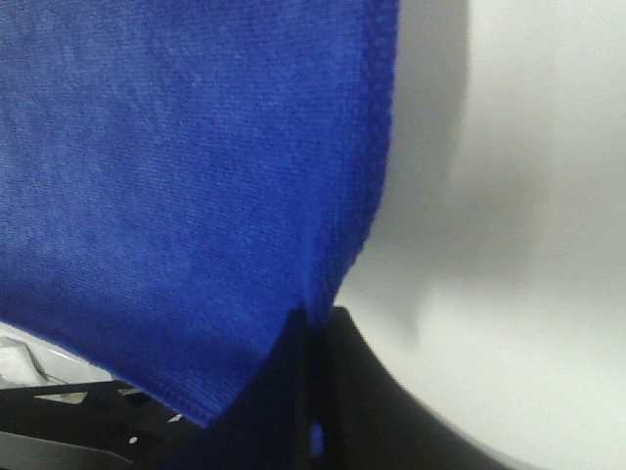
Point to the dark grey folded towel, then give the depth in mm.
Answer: No dark grey folded towel in this image.
I'd like to know the distance between the point at <235, 26> and the point at <232, 437>.
Answer: 104 mm.
Find the depth of the towel at <186, 176>.
Answer: 160 mm.
From this vantage point, how far off is the point at <615, 358>?
Answer: 126 mm.
